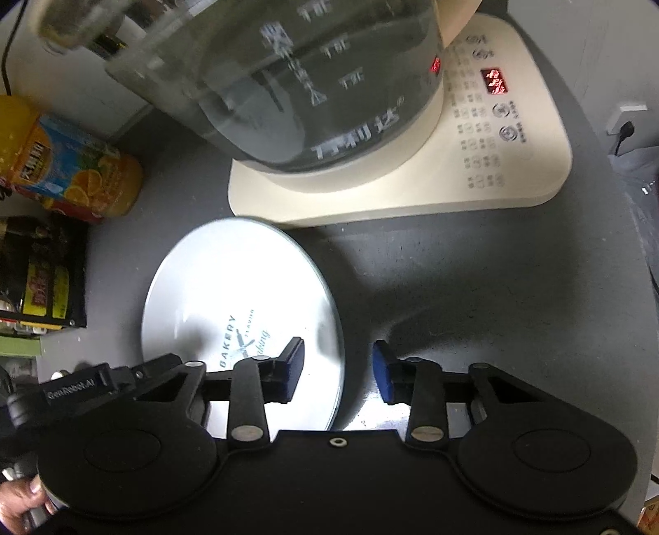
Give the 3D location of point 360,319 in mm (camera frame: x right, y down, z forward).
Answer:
(14, 30, 192)

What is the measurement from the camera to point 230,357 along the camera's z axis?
21.4 centimetres

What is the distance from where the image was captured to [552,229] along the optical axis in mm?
157

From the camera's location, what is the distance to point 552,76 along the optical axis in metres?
0.161

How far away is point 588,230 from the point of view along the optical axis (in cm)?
14.8

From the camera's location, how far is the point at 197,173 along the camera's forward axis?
0.265 metres

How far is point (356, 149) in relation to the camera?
13.2 centimetres

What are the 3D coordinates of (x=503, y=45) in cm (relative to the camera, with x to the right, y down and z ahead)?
(12.3, -17.0, 15.6)

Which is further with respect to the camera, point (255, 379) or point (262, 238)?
point (262, 238)

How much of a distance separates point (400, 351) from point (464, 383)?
0.321 ft

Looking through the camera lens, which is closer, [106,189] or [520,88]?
[520,88]

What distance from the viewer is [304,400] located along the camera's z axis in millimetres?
164

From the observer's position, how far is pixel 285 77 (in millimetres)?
86

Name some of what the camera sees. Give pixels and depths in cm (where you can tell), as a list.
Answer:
- bare counter (494, 296): 16.6 cm
- glass kettle (288, 82)
- orange juice bottle (74, 165)

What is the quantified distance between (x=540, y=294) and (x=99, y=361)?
0.469 meters

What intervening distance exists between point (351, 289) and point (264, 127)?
11.7 cm

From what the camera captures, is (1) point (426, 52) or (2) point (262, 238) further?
(2) point (262, 238)

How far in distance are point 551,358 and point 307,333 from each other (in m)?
0.154
